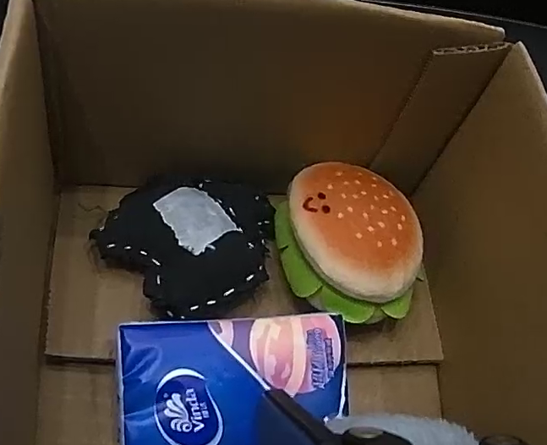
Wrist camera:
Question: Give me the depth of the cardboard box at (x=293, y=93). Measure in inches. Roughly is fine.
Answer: 8 in

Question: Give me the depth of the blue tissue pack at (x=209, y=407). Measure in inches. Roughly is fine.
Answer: 7 in

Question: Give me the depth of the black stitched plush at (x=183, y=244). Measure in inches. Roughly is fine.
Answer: 8 in

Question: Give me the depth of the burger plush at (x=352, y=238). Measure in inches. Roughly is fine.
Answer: 8 in

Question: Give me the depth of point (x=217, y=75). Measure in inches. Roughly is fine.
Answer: 8 in

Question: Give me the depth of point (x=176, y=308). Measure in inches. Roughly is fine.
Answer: 8 in

